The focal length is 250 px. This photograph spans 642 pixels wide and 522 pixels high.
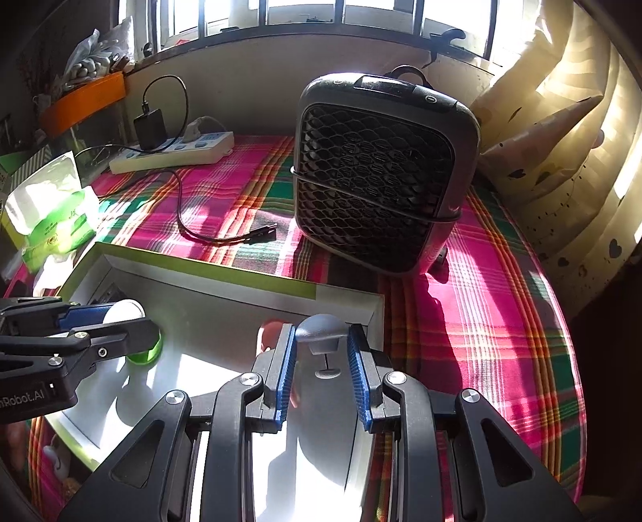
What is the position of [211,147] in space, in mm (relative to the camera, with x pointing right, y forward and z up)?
(-151, 292, 170)

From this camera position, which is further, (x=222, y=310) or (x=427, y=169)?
(x=222, y=310)

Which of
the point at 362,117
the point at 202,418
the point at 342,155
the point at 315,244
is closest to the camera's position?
the point at 202,418

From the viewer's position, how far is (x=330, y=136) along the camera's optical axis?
0.415 ft

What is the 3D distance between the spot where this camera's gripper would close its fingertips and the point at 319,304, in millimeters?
22

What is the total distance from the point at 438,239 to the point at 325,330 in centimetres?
8.9

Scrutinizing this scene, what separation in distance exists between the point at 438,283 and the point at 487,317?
5.2 centimetres

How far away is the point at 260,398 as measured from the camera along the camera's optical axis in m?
0.07

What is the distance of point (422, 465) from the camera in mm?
42

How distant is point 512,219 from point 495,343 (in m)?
0.23

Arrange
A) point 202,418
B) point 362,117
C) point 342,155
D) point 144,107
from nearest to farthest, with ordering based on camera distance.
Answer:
point 202,418, point 362,117, point 342,155, point 144,107

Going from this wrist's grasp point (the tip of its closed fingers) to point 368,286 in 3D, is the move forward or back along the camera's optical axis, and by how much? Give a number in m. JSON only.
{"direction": "forward", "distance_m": 0.047}

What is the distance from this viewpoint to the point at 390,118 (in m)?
0.10

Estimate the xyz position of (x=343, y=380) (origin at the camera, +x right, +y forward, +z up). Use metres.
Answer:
(0.014, 0.131, -0.063)

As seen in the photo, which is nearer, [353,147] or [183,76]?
[353,147]

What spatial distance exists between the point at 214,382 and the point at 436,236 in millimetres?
157

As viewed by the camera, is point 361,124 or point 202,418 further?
point 361,124

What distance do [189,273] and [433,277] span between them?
0.610 ft

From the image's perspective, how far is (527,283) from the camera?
7.40 inches

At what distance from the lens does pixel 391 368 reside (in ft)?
0.28

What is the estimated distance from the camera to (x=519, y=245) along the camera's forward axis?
0.751ft

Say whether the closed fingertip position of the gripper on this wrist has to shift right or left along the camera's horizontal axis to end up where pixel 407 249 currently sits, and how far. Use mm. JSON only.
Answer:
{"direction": "right", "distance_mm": 55}

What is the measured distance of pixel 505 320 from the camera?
16.0cm

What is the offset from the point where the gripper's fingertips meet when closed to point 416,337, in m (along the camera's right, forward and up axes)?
(0.064, 0.023, -0.009)

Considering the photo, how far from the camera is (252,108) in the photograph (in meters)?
0.40

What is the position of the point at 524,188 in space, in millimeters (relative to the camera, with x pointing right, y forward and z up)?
(375, 316, 149)

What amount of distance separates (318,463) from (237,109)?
543 millimetres
